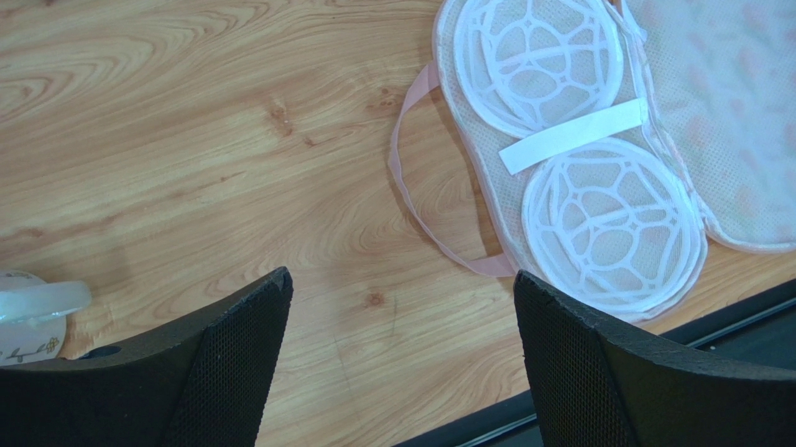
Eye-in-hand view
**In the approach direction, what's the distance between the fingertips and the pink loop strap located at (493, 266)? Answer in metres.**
0.114 m

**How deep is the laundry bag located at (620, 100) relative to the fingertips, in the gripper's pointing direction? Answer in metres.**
0.243 m

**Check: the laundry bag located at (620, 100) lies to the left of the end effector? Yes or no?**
no

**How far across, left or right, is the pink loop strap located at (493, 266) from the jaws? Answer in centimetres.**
right: 7.6 cm

